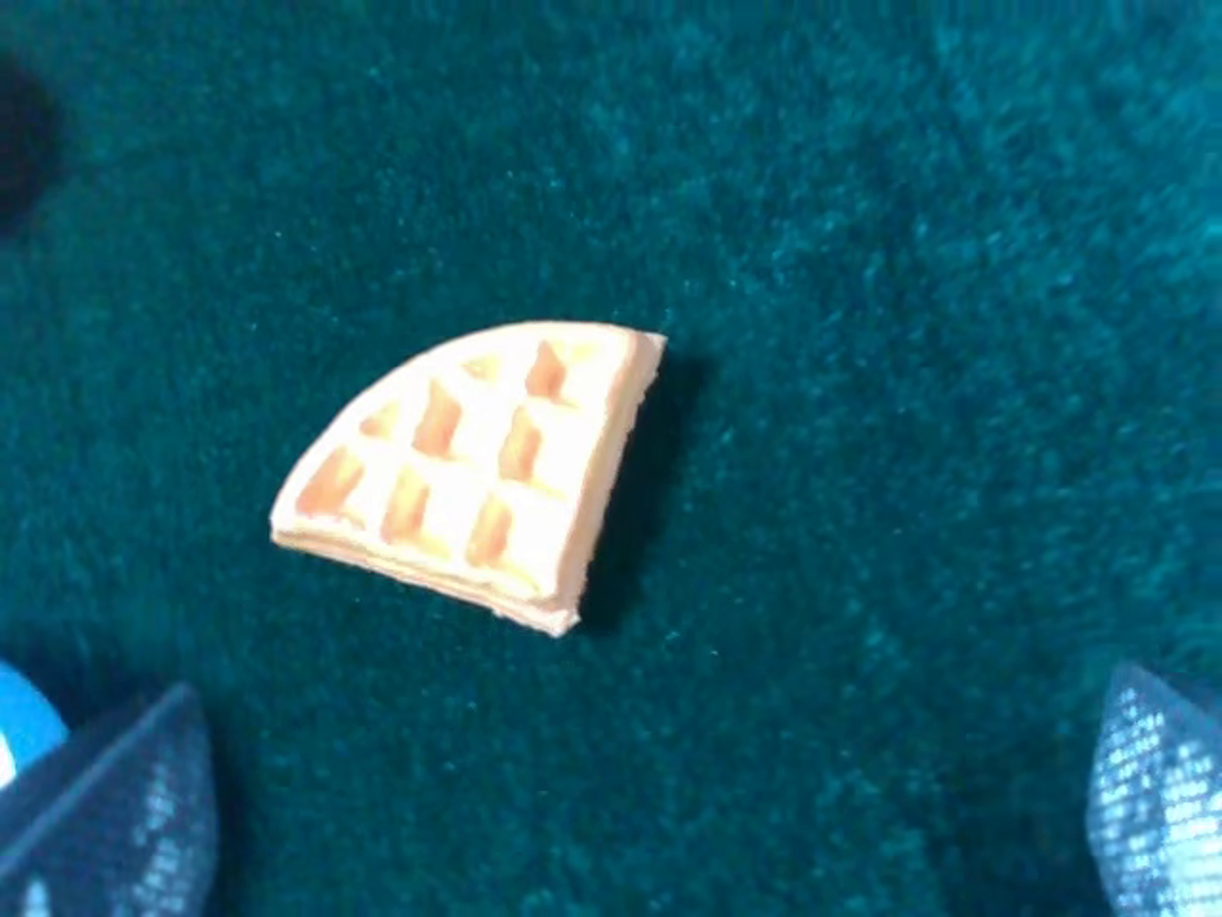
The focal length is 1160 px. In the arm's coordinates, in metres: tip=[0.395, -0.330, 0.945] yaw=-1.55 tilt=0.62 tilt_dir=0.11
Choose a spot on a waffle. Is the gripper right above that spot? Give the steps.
Waffle: pixel (468, 472)
Going straight down, the gripper lands at: (644, 735)
Offset right in the image ≈ -0.045 m
Offset up in the image ≈ 0.066 m
Image right, in the arm's axes = (cos(yaw), sin(yaw)) = (cos(-1.55), sin(-1.55)) = (0.021, -1.000)
Image up, in the arm's axes = (-sin(yaw), cos(yaw)) = (1.000, 0.021)
Move = offset right · image right + offset up · image up = -0.045 · (0.021, -1.000) + 0.066 · (1.000, 0.021) = (0.065, 0.046) m
Goal = tip + move = (0.395, -0.330) + (0.065, 0.046) = (0.460, -0.284) m
Distance to move = √(0.065² + 0.046²) = 0.080 m
Lined up (within 0.02 m)? 0.080 ≥ 0.02, so no
